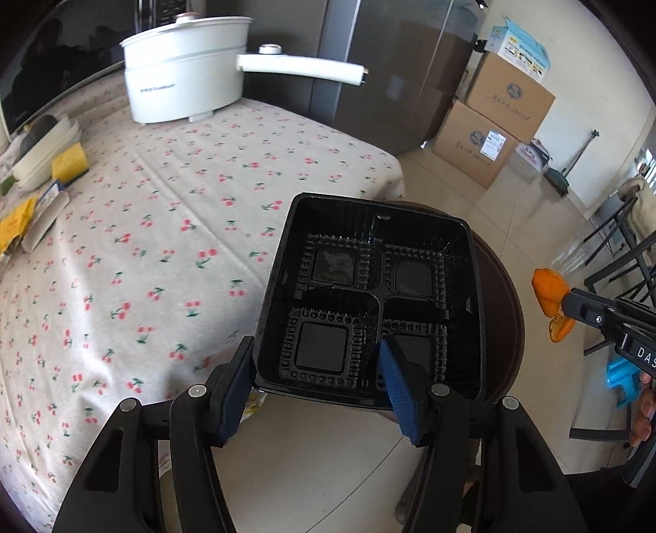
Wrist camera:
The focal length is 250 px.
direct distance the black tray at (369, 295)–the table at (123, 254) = 20.3 cm
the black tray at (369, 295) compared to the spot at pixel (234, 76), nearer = the black tray at (369, 295)
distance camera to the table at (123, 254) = 16.9 cm
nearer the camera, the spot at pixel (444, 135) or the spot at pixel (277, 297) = the spot at pixel (277, 297)
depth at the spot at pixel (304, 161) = 27.1 cm
